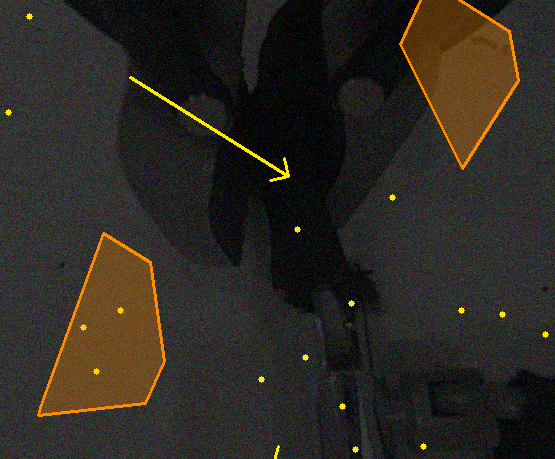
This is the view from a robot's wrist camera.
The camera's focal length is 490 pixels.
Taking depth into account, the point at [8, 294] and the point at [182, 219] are 7cm apart.
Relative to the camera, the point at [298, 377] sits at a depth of 12cm.
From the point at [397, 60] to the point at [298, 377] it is 7cm.
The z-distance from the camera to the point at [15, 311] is 12cm.
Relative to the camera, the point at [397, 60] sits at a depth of 8cm.
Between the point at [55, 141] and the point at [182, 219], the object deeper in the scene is the point at [55, 141].
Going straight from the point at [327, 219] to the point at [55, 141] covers 9cm.
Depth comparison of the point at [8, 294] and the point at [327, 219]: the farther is the point at [8, 294].
